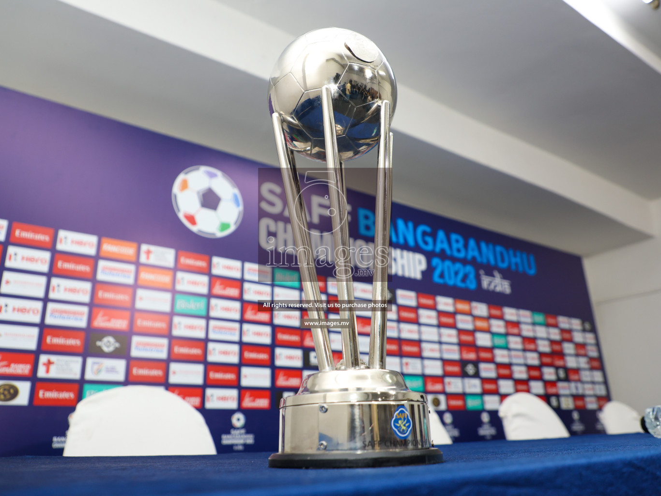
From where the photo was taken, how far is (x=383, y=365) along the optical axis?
22.6 inches

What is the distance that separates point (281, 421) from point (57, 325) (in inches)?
62.4

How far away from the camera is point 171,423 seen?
123 centimetres

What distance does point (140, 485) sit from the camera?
0.85 feet

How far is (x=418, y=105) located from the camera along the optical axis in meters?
2.55

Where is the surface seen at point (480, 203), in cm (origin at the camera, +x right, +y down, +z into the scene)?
(102, -31, 323)

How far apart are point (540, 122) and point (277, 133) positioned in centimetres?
267

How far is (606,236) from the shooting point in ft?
12.6

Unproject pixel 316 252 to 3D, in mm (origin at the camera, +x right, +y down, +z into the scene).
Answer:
(-75, 25, 2620)

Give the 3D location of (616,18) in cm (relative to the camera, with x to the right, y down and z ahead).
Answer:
(137, -110, 228)

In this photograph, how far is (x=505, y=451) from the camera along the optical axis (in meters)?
0.67

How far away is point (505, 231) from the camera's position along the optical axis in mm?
3729

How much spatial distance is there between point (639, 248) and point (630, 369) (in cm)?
99

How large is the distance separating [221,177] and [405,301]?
132 centimetres

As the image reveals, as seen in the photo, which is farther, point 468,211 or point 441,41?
point 468,211

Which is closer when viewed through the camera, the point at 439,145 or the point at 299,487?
the point at 299,487

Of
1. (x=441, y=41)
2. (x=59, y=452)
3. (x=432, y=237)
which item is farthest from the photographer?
(x=432, y=237)

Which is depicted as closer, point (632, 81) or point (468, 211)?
point (632, 81)

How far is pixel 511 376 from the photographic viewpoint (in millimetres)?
3236

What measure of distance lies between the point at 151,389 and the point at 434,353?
6.54ft

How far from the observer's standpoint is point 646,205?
153 inches

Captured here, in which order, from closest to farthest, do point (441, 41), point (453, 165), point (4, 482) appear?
point (4, 482), point (441, 41), point (453, 165)

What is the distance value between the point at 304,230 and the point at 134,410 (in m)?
0.86
